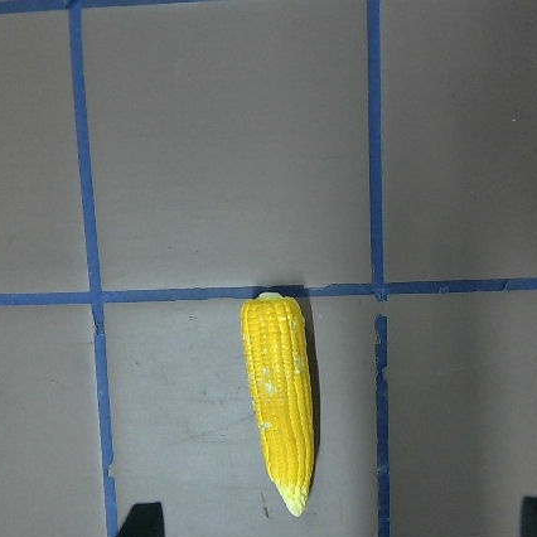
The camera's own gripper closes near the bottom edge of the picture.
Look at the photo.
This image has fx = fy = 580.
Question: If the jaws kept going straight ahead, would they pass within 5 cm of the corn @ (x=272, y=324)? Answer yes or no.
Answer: yes

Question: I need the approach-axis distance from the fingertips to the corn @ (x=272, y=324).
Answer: 29.2 cm

